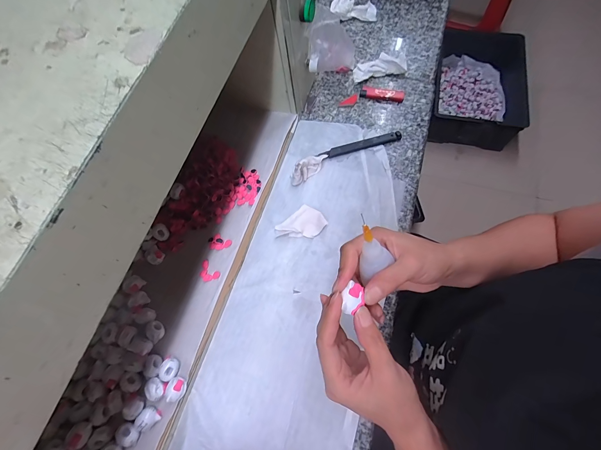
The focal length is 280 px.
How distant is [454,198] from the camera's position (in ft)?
4.605

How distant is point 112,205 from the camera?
0.559ft

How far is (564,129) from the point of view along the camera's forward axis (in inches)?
55.60

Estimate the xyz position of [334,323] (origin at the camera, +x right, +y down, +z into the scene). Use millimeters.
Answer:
(26, 75, 214)

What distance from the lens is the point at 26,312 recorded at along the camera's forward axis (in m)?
0.139

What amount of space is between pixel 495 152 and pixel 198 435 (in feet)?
5.668

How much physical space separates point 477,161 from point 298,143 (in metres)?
1.347

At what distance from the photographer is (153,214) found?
0.673 feet

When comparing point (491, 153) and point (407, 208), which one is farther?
point (491, 153)

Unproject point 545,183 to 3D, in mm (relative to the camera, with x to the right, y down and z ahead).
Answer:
(1254, -214, 1435)

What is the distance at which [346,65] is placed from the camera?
53.6 cm

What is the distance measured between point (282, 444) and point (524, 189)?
1.671 meters

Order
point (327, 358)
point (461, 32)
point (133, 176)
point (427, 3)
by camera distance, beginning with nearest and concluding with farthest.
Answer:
point (133, 176), point (327, 358), point (427, 3), point (461, 32)

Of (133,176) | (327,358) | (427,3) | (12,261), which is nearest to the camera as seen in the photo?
(12,261)

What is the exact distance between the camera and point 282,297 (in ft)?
1.273

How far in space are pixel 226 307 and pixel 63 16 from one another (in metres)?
0.331

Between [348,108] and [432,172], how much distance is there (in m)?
1.050

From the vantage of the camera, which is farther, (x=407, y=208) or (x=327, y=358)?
(x=407, y=208)

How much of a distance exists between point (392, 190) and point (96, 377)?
0.477m

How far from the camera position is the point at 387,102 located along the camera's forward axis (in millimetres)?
509

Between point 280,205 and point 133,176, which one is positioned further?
point 280,205

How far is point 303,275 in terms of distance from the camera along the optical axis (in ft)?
1.299

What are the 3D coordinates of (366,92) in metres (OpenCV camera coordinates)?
(0.120, -0.241, 0.510)
